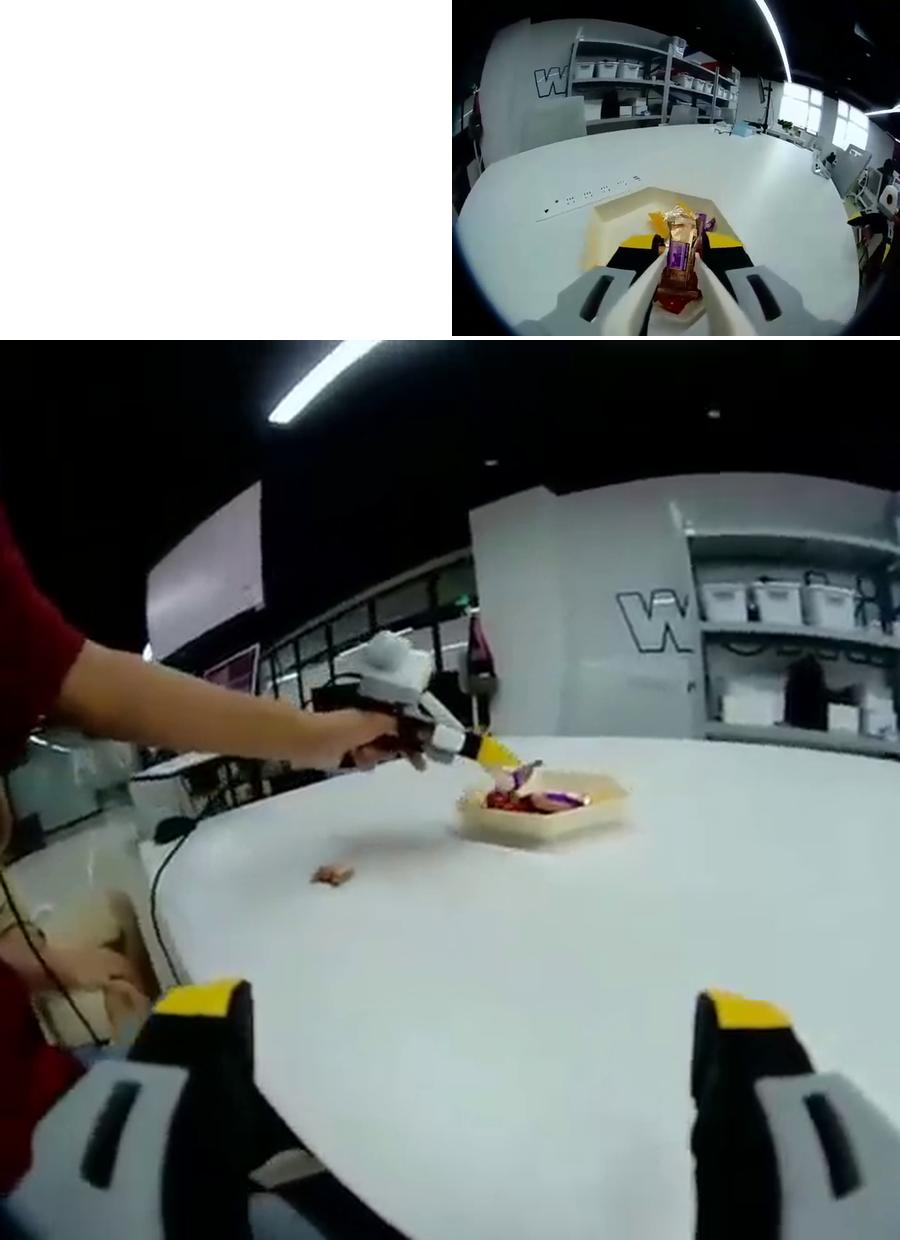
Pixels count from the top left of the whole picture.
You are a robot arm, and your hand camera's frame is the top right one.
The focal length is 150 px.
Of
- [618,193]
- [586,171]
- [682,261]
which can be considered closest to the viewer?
[682,261]

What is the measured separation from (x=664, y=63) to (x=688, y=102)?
1.235 meters

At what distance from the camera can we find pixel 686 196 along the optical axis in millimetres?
246

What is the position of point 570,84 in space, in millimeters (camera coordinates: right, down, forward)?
(-1194, -921, 1100)

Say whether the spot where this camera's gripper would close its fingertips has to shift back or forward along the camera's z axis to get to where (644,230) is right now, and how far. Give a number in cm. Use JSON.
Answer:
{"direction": "forward", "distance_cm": 7.7}

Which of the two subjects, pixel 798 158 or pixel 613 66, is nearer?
pixel 798 158

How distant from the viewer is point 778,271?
139mm

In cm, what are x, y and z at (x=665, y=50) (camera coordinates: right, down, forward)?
(-23.2, -205.4, 196.6)

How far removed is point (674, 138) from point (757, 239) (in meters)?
0.649

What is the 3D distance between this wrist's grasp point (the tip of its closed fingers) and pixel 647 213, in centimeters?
12.3

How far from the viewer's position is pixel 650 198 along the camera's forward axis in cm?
25.4

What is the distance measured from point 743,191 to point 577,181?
0.418m

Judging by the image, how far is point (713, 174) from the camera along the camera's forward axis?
0.412 meters

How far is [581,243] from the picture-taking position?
0.162m

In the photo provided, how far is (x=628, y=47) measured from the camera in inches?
55.95

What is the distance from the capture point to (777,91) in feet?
12.836

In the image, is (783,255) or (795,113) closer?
(783,255)

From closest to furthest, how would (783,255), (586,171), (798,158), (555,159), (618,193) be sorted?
(783,255) → (618,193) → (586,171) → (555,159) → (798,158)

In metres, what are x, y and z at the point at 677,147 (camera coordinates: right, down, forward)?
(-0.006, -0.086, 0.612)

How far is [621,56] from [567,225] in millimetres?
2639

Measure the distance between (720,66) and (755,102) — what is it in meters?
1.707

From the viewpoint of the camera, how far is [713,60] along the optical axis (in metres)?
3.247

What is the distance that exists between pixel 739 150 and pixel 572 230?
0.707 m

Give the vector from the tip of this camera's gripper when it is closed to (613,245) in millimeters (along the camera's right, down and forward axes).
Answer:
(-87, 54, 43)

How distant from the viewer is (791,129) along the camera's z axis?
264.9 centimetres

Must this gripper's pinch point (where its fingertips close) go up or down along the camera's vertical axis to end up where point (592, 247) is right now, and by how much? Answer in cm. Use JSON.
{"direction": "down", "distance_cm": 4.9}

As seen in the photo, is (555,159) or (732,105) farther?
(732,105)
